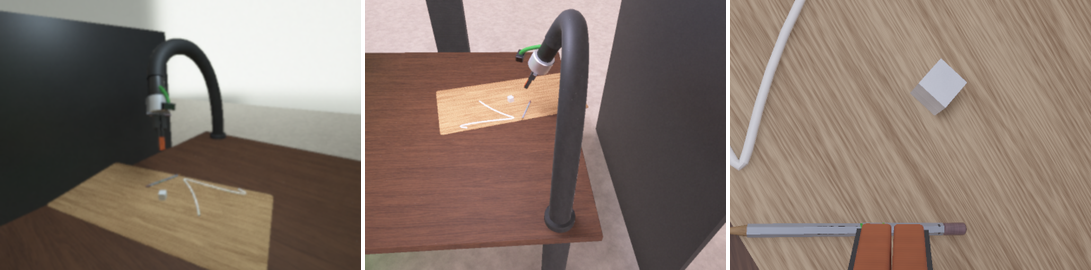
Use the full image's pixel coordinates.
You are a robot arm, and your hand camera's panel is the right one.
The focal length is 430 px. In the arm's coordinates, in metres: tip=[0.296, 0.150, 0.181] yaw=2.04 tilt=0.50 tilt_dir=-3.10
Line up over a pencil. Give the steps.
Pencil: at (829, 229)
Going straight down, the gripper lands at: (852, 230)
Gap right in the image ≈ -0.013 m
Gap up in the image ≈ 0.001 m
Image right, in the arm's axes = (cos(yaw), sin(yaw)) = (cos(2.04), sin(2.04)) = (-0.452, 0.892)
Image up, in the arm's axes = (-sin(yaw), cos(yaw)) = (-0.892, -0.452)
Move = gap right * image right + gap up * image up = -0.013 * (-0.452, 0.892) + 0.001 * (-0.892, -0.452) = (0.005, -0.012) m
Goal = tip + move = (0.296, 0.150) + (0.005, -0.012) = (0.301, 0.138) m
Length of the move = sqrt(0.005^2 + (-0.012)^2) = 0.013 m
Lined up already (within 0.02 m)? 0.013 < 0.02, so yes
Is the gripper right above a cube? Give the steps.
Cube: at (938, 88)
Going straight down, the gripper lands at: (852, 230)
Gap right in the image ≈ 0.047 m
Gap up in the image ≈ 0.083 m
Image right, in the arm's axes = (cos(yaw), sin(yaw)) = (cos(2.04), sin(2.04)) = (-0.452, 0.892)
Image up, in the arm's axes = (-sin(yaw), cos(yaw)) = (-0.892, -0.452)
Move = gap right * image right + gap up * image up = 0.047 * (-0.452, 0.892) + 0.083 * (-0.892, -0.452) = (-0.095, 0.004) m
Goal = tip + move = (0.296, 0.150) + (-0.095, 0.004) = (0.201, 0.154) m
Length of the move = sqrt((-0.095)^2 + 0.004^2) = 0.095 m
Lined up (within 0.02 m)? 0.095 >= 0.02, so no
